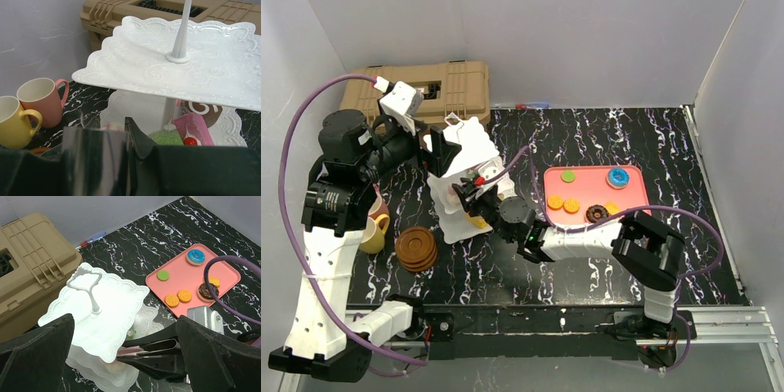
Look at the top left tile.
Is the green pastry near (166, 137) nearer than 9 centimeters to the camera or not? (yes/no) No.
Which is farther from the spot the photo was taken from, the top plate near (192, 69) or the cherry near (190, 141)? The cherry.
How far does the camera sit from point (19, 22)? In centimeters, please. 42.5 centimeters.
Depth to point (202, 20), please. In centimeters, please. 34.1 centimeters.
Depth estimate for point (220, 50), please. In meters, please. 0.174 meters.
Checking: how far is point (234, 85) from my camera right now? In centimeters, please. 12.9 centimeters.
